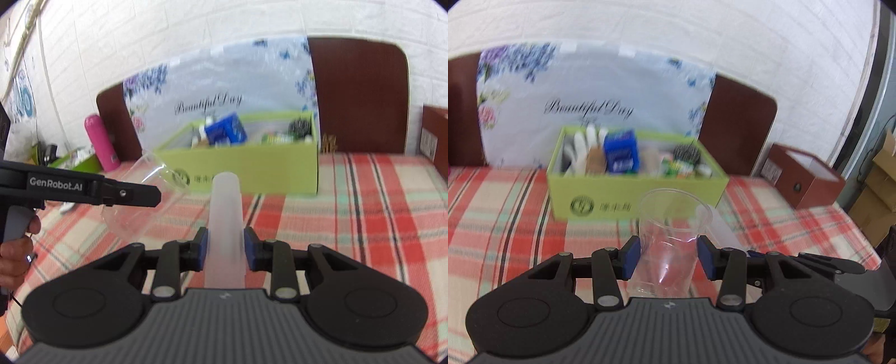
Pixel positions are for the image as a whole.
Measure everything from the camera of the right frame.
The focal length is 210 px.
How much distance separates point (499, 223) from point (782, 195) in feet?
2.117

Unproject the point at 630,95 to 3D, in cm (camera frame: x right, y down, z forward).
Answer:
(-7.2, -17.6, 35.7)

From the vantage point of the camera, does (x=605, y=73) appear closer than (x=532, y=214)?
No

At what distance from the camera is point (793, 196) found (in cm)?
48.5

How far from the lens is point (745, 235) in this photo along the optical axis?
372mm

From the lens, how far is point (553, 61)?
0.270 m

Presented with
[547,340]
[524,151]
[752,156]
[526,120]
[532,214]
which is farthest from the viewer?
[752,156]

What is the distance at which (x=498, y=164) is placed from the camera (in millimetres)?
339

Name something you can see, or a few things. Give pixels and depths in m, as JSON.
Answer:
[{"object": "lime-green cardboard box", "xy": [622, 193], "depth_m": 0.285}]

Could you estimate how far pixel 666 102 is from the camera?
384 mm

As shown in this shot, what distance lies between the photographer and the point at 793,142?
1.943 feet

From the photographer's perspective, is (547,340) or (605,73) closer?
(547,340)

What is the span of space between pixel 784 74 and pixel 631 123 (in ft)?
1.388

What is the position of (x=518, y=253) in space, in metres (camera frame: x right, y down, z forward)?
(-0.206, 0.087, 0.220)

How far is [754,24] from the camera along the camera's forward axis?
13.02 inches

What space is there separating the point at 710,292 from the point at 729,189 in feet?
0.892

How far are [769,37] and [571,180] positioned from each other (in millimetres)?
521

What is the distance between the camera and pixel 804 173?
45.1cm
